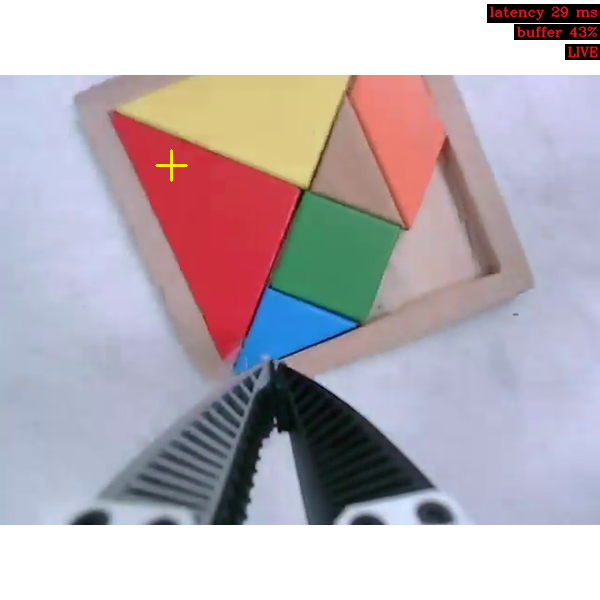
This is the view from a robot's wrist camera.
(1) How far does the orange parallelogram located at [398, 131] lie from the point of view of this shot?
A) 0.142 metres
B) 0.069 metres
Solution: A
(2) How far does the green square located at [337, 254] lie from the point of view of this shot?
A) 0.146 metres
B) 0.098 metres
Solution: A
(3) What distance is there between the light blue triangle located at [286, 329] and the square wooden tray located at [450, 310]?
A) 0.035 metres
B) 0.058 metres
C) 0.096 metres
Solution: B
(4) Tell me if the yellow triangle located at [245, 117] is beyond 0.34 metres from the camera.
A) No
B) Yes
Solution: A
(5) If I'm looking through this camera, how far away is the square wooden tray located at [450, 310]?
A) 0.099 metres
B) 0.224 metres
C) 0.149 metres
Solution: C
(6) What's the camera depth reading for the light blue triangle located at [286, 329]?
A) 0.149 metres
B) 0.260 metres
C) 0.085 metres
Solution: A
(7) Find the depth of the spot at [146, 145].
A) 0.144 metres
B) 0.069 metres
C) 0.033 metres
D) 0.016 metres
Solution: A
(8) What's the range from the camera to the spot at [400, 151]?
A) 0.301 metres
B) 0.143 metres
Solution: B
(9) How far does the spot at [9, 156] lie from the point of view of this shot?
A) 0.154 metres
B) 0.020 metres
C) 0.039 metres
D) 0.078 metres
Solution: A
